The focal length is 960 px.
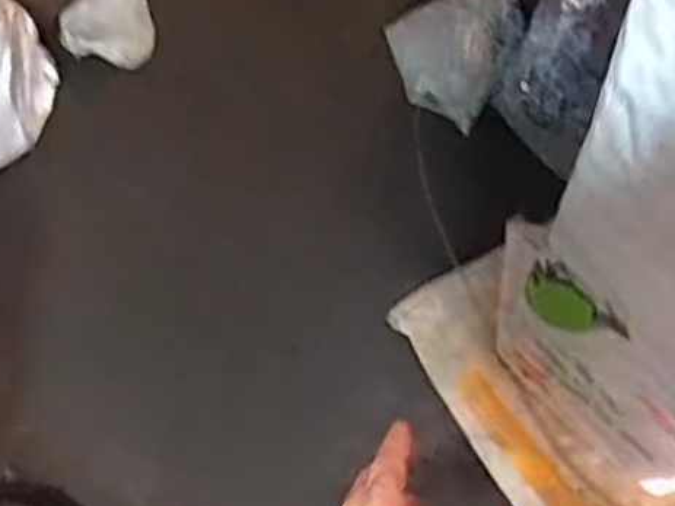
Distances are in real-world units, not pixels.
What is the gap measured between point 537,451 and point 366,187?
700 millimetres

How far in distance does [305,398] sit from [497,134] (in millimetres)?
678

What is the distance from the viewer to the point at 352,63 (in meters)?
1.79

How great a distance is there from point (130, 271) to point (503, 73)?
0.81 meters

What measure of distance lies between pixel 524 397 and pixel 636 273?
58.0 centimetres

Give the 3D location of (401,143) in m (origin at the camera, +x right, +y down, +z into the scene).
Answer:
(0.125, -0.211, 1.840)

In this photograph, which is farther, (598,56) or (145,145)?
(145,145)

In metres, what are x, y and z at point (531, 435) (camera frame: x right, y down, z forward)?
(0.278, 0.261, 1.361)

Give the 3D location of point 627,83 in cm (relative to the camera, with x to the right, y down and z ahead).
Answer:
(21.1, -12.3, 68.5)

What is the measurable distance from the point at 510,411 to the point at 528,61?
0.54m

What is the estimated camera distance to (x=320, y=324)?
1.91 m

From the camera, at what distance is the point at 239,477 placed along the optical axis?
188.4 cm

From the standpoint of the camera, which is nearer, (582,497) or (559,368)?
(559,368)

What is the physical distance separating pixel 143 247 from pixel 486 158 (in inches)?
27.21

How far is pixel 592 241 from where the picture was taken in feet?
2.87

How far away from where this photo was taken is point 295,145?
6.116 ft

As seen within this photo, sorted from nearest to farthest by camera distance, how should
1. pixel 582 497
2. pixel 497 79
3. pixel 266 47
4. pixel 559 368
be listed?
pixel 559 368, pixel 582 497, pixel 497 79, pixel 266 47

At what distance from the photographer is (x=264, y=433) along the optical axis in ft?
6.25

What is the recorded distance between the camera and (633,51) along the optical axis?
0.66m

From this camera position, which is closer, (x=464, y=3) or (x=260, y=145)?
(x=464, y=3)

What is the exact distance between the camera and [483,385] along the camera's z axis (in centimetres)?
140.1

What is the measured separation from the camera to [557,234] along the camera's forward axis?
0.94 meters

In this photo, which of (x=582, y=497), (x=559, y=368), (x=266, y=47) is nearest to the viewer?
(x=559, y=368)
